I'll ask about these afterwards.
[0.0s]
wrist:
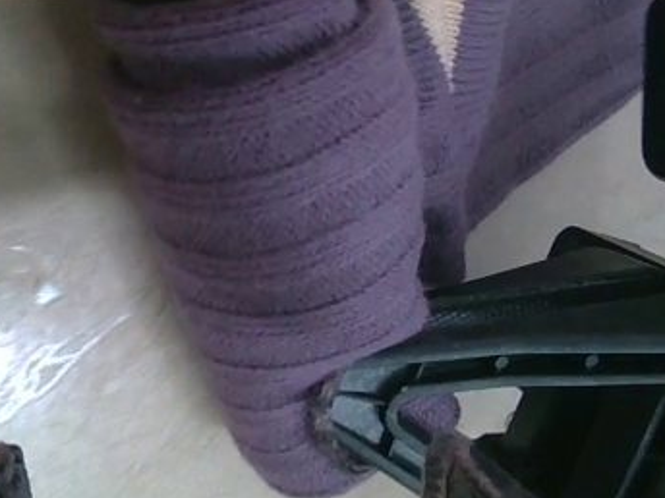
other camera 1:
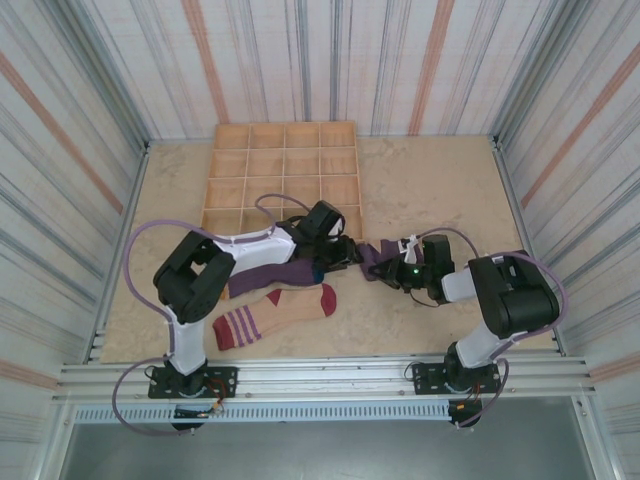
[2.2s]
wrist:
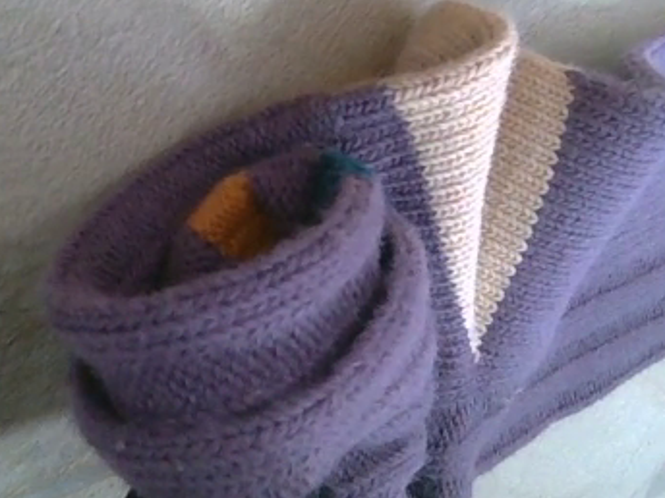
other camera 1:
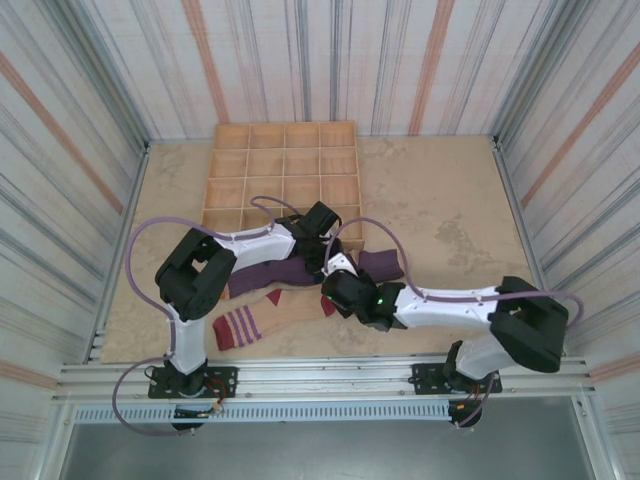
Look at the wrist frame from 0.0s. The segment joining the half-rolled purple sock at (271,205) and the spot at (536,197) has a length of 14.5 cm.
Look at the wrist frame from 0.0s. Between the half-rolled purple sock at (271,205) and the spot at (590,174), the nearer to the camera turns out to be the half-rolled purple sock at (271,205).
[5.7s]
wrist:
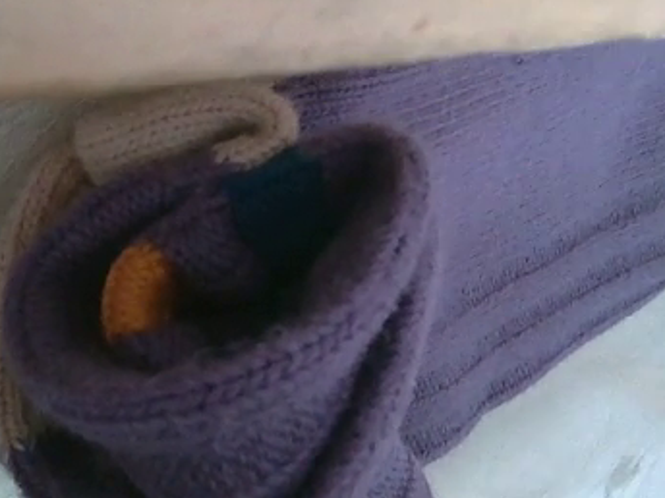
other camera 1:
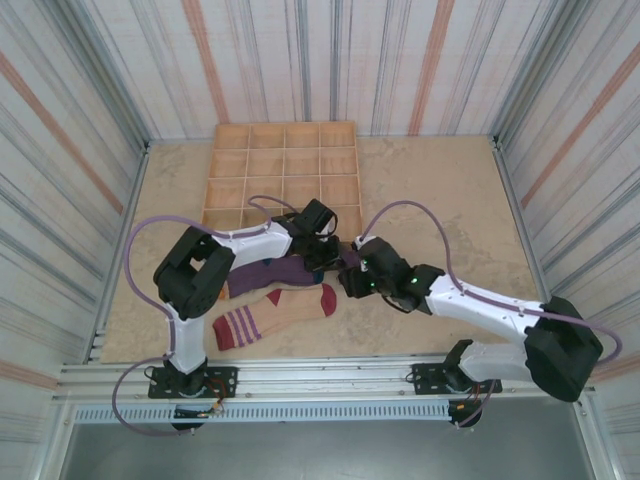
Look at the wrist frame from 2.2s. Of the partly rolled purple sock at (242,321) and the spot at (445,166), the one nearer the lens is the partly rolled purple sock at (242,321).
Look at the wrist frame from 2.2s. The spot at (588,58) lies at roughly 14.3 cm from the camera.
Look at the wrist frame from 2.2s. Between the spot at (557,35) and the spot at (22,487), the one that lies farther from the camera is the spot at (557,35).
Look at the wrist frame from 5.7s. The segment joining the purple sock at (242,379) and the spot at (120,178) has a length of 2.9 cm.
